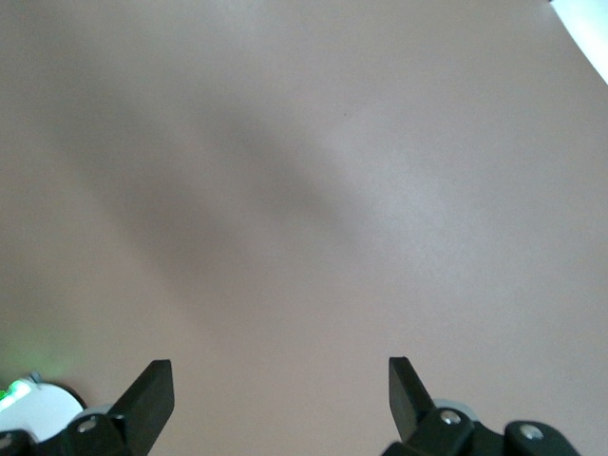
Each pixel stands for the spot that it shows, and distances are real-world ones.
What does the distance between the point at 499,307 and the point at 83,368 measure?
685 millimetres

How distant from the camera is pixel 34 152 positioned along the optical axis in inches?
23.44

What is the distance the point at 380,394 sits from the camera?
56.3 centimetres

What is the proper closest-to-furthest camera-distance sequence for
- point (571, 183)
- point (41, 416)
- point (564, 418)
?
point (571, 183) → point (564, 418) → point (41, 416)

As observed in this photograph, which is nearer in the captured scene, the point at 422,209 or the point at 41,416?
the point at 422,209

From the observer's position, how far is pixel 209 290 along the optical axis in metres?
0.58

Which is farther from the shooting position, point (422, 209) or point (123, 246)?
point (123, 246)

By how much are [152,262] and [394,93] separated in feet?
1.48

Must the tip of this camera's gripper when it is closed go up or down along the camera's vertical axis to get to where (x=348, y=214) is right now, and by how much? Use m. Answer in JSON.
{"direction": "up", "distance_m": 0.082}

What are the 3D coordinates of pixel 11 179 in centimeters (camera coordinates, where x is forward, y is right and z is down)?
(60.7, -49.1, -8.4)

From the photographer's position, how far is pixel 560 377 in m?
0.52

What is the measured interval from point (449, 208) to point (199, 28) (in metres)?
0.45

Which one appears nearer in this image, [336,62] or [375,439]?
[336,62]

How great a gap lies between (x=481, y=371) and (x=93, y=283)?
629 millimetres

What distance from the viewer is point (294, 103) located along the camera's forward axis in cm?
53.1

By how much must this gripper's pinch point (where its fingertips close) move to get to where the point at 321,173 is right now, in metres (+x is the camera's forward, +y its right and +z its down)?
(0.373, 0.033, -0.142)

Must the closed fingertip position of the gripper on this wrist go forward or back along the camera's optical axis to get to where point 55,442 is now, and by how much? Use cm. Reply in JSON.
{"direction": "back", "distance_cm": 6.2}

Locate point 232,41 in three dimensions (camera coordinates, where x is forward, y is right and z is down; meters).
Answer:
(0.533, -0.108, -0.274)

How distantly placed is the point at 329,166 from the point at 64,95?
43.7cm

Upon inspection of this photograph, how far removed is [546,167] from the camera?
49.2 cm

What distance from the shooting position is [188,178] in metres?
0.56

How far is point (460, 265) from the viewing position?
52.4cm

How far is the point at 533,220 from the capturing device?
503 mm

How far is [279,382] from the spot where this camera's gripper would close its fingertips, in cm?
46.0

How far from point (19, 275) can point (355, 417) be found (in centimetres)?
61.4

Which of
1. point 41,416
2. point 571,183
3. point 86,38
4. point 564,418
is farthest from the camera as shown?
point 41,416

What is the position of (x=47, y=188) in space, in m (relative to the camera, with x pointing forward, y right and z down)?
(0.600, -0.428, -0.068)
